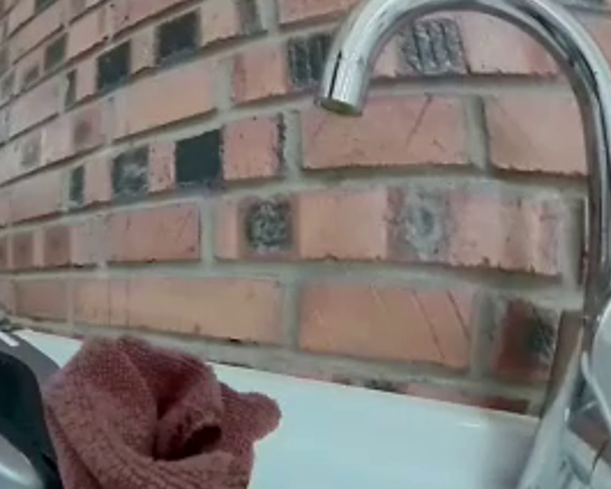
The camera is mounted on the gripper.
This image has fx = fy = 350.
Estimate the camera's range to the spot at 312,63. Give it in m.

Depth: 0.274 m.

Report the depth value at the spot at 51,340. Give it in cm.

The spot at 51,340 sits about 30.0 cm away.

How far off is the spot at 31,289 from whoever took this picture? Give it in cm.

The spot at 31,289 sits about 33.1 cm away.

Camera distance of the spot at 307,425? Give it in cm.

Roughly 21.9 cm from the viewpoint.

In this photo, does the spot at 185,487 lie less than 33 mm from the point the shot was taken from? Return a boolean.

False

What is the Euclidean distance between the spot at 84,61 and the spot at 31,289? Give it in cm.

My estimate is 28.0 cm.

